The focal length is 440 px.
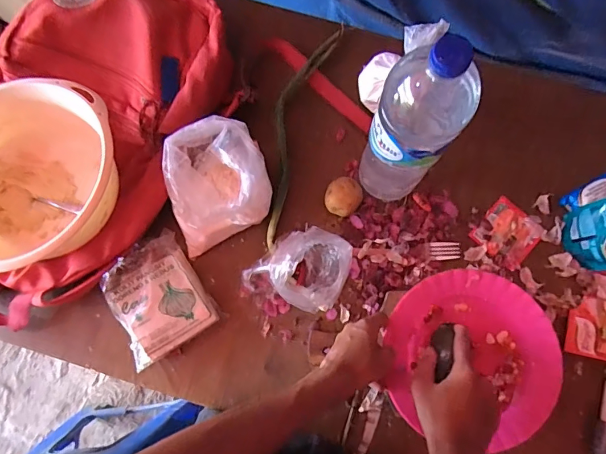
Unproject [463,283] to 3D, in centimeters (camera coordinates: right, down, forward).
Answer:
(21.4, 7.5, 58.3)

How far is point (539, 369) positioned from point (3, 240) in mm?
724

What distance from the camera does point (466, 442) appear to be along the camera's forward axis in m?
0.439

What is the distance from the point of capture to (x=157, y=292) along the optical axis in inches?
22.70

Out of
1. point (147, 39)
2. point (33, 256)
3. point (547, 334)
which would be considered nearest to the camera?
point (33, 256)

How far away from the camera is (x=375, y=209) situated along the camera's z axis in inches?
25.04

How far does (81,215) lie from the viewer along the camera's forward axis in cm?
49.8

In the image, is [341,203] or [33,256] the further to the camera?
[341,203]

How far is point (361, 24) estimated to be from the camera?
961 mm

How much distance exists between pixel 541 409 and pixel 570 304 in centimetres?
15.4

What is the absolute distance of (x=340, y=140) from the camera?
26.19 inches

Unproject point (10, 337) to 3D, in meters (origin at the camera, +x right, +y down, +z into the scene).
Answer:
(-0.403, 0.152, 0.603)

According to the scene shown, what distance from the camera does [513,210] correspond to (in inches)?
24.84

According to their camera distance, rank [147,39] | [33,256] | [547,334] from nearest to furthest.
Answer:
[33,256] < [547,334] < [147,39]

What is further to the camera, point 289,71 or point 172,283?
point 289,71

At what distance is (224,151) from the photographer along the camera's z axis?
0.528 metres

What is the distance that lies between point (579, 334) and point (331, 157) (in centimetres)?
42.1

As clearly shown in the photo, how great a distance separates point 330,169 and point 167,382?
383 millimetres

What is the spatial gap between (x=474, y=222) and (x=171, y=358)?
0.471 metres

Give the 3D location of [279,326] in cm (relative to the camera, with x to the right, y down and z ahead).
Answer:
(-3.3, 13.9, 61.1)

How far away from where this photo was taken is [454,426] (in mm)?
452

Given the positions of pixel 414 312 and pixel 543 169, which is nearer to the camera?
pixel 414 312

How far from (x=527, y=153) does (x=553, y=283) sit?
19.1cm
